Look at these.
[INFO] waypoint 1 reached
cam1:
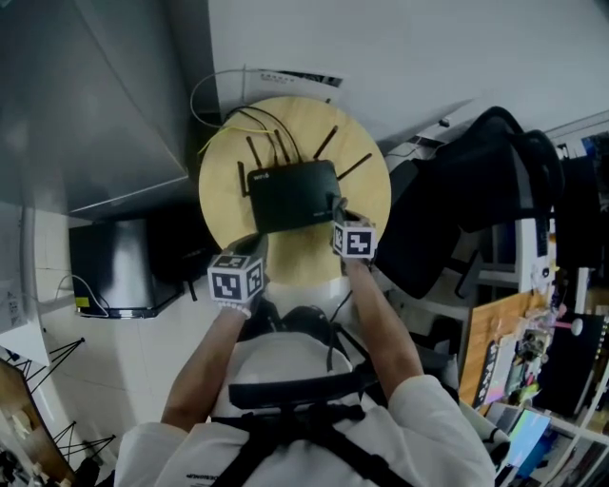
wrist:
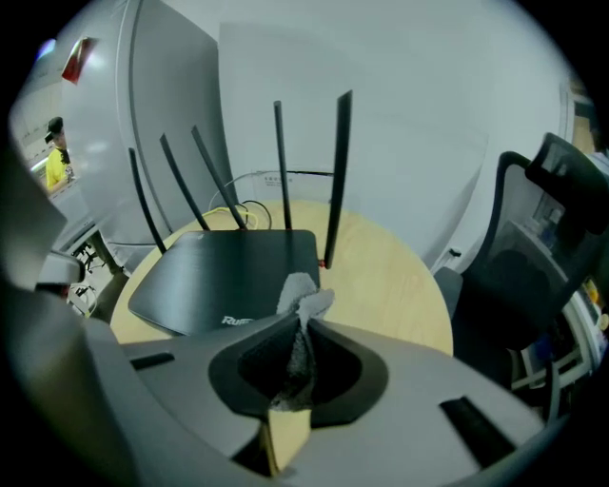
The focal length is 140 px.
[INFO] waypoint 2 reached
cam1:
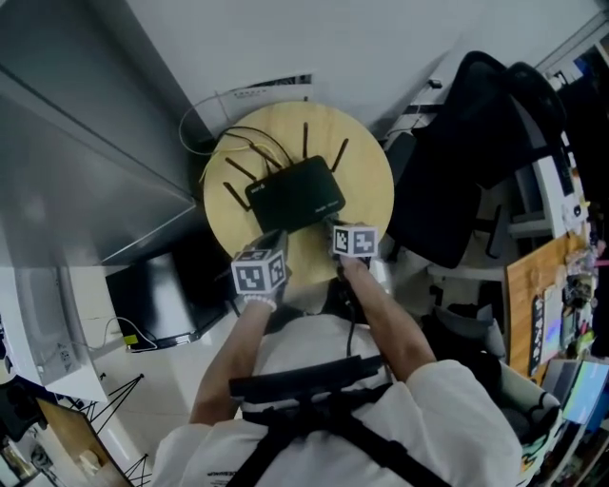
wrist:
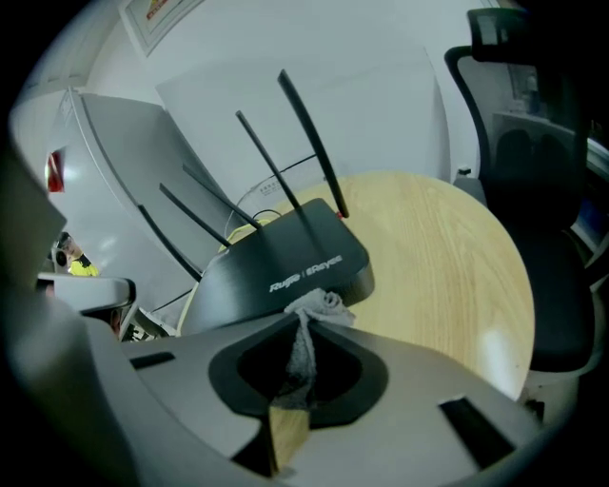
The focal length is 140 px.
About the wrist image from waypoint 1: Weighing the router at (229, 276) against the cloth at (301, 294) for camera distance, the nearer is the cloth.
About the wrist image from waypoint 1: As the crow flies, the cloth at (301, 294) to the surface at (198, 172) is 63.6 cm.
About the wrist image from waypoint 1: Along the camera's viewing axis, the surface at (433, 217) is 43.0 cm out.
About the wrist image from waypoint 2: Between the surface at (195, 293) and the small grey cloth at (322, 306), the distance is 21.2 cm.
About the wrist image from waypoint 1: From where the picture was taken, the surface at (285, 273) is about 16.1 cm away.
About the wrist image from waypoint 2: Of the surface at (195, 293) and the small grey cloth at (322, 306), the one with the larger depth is the surface at (195, 293).
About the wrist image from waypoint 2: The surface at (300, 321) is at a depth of 9.9 cm.
